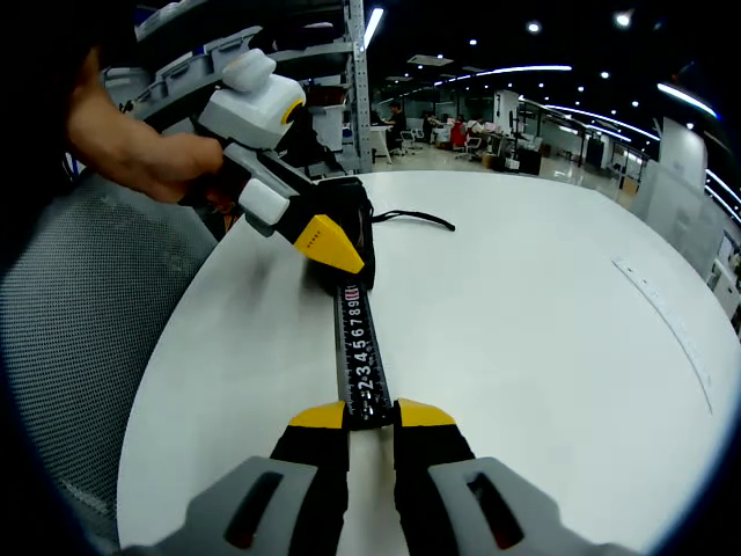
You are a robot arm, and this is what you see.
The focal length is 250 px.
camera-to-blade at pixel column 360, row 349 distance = 0.15 m
